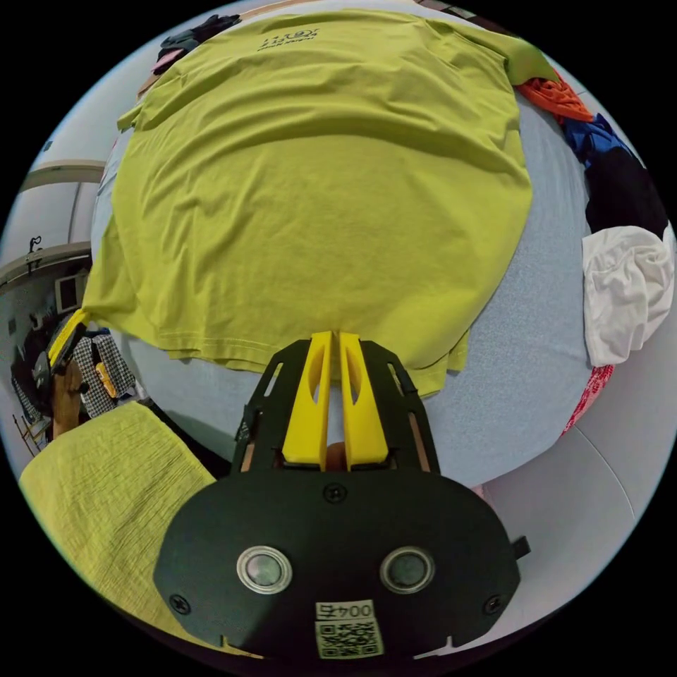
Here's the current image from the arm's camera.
The distance from the camera to pixel (479, 324) comes out to 14.9 cm.
In this image, the depth of pixel (494, 348) is roughly 15.2 cm.
Straight-line distance, pixel (480, 326) to pixel (254, 375): 22.5 cm.
Of the pair pixel (494, 439) and pixel (480, 326), the one farther out is pixel (494, 439).
